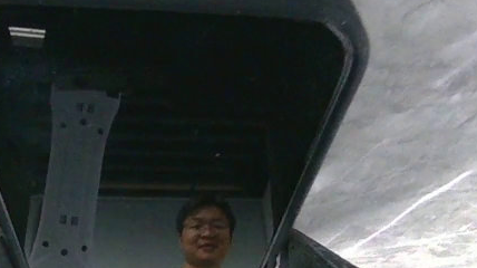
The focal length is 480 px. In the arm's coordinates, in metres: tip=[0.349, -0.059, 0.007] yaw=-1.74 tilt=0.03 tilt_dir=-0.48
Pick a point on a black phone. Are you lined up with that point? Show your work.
Black phone: at (149, 82)
Going straight down, the gripper lands at: (150, 233)
Offset right in the image ~ 0.002 m
Offset up in the image ~ 0.066 m
Image right, in the arm's axes = (cos(yaw), sin(yaw)) = (cos(-1.74), sin(-1.74)) = (-0.168, -0.986)
Image up, in the arm's axes = (-sin(yaw), cos(yaw)) = (0.986, -0.168)
Move = offset right * image right + offset up * image up = 0.002 * (-0.168, -0.986) + 0.066 * (0.986, -0.168) = (0.065, -0.013) m
New position = tip + move = (0.349, -0.059) + (0.065, -0.013) = (0.414, -0.072) m
Length of the move = sqrt(0.065**2 + (-0.013)**2) = 0.066 m
Lined up (within 0.02 m)? 0.066 >= 0.02, so no
